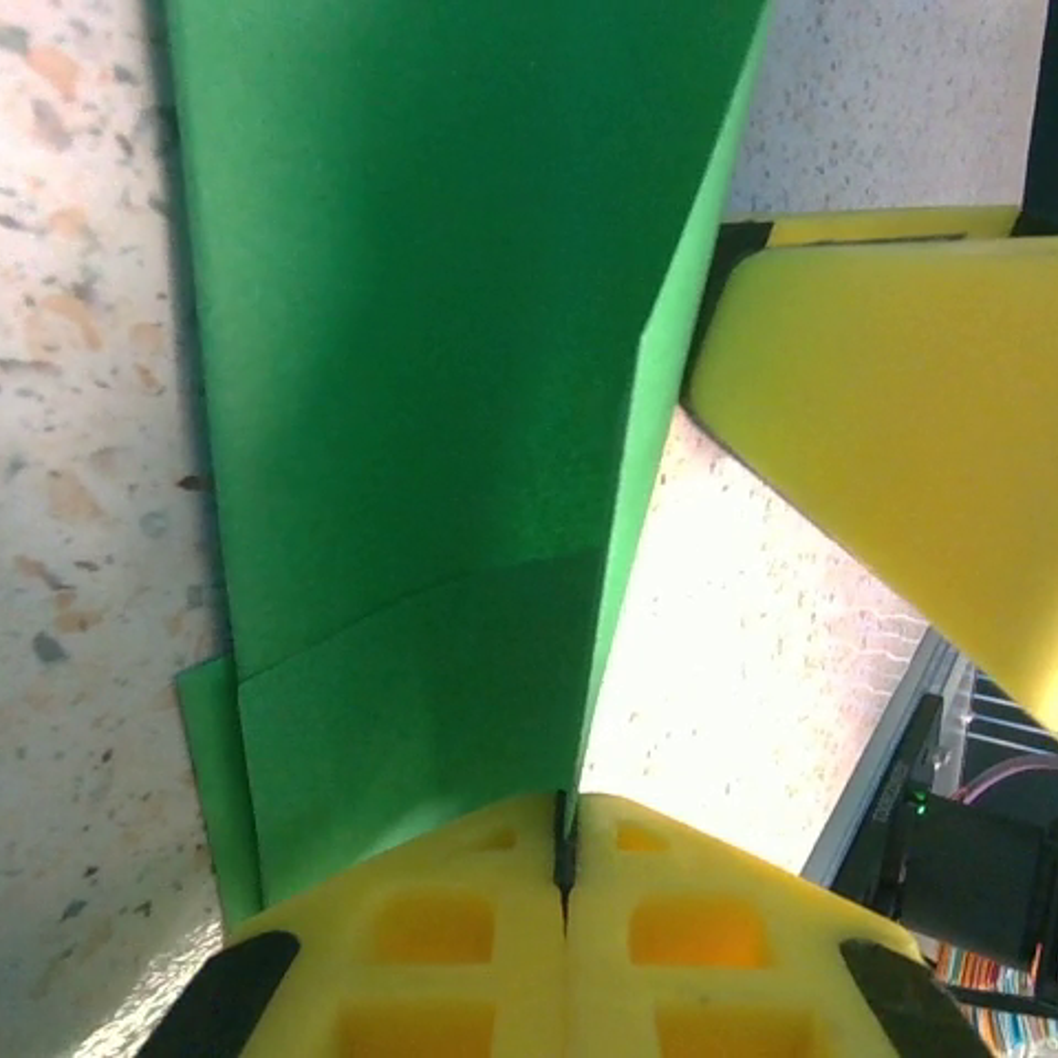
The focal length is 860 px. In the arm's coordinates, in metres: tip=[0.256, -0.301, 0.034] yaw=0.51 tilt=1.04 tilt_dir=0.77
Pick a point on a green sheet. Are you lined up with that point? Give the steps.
Green sheet: pixel (455, 203)
Spot straight below the gripper: (428, 791)
Error right in the picture ≈ 0.003 m
Error up in the picture ≈ 0.066 m
Picture right, in the arm's axes = (cos(yaw), sin(yaw)) = (cos(0.51), sin(0.51)) = (0.873, 0.488)
Picture up, in the arm's axes = (-sin(yaw), cos(yaw)) = (-0.488, 0.873)
Move = error right · picture right + error up · picture up = 0.003 · (0.873, 0.488) + 0.066 · (-0.488, 0.873) = (-0.030, 0.059) m
Target = tip + move = (0.256, -0.301) + (-0.030, 0.059) = (0.226, -0.242) m
Distance to move = √((-0.030)² + 0.059²) = 0.066 m
Lined up (within 0.02 m)? 0.066 ≥ 0.02, so no
